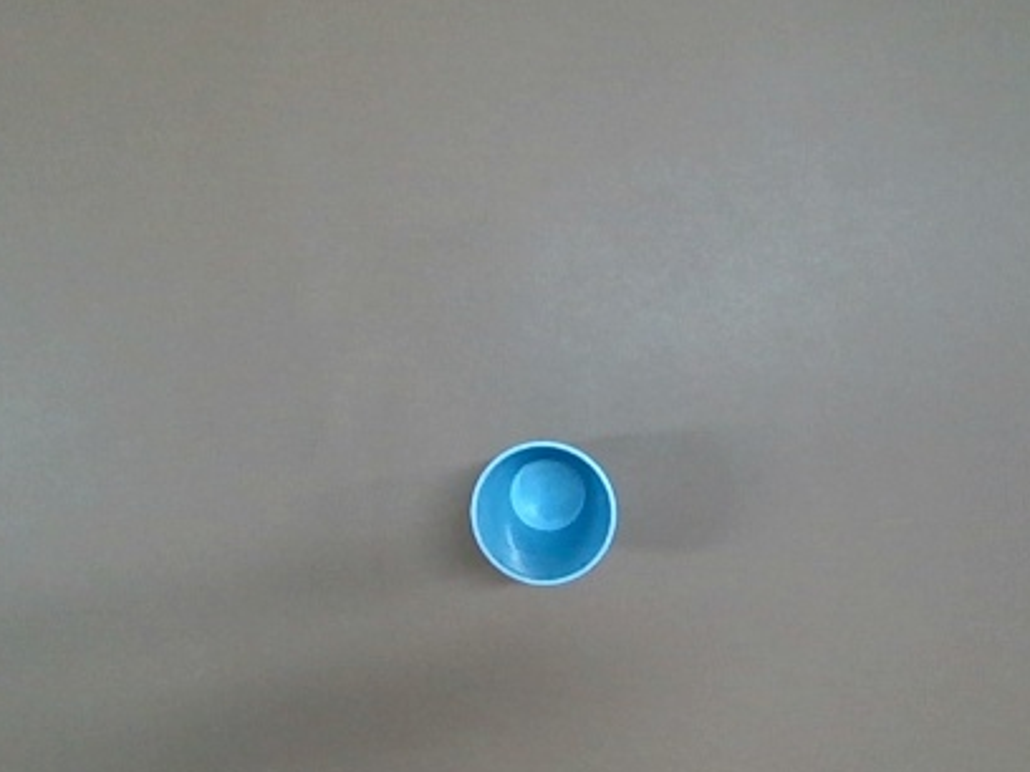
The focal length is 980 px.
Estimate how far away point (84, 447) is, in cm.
62.3
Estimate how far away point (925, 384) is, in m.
0.616
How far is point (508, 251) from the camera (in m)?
0.613
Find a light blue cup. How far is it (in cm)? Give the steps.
Location: (538, 503)
Edge pixels: (470, 513), (617, 513)
Size in pixels = 617 − 470 = 147 px
Actual size ≈ 8.9 cm
Depth = focal length × actual size ÷ size in pixels = 980 × 8.9 ÷ 147 = 59.3 cm
